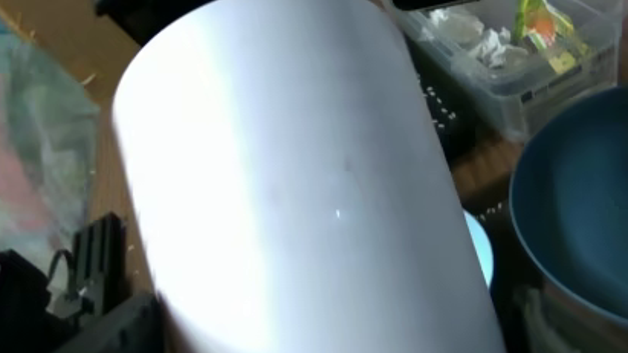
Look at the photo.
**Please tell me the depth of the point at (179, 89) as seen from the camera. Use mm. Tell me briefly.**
The depth is 92 mm.

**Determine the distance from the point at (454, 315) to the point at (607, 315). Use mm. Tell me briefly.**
About 273 mm apart.

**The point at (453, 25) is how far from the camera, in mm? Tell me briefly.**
About 515 mm.

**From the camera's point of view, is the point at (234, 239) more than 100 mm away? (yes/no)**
no

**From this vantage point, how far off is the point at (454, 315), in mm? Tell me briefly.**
80 mm from the camera.

